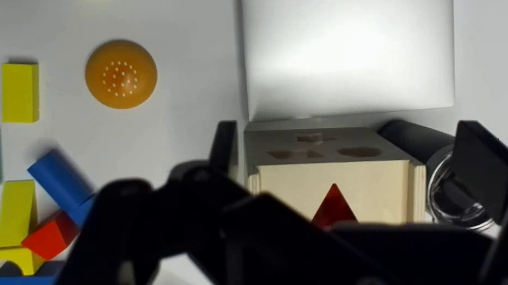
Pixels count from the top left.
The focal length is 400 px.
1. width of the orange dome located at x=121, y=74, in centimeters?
About 7.0 centimeters.
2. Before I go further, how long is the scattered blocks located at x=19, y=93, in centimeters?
It's about 5.9 centimeters long.
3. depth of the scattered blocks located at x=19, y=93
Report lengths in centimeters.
It's roughly 39.6 centimeters from the lens.
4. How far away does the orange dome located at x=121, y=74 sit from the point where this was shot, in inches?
Estimated at 15.7 inches.
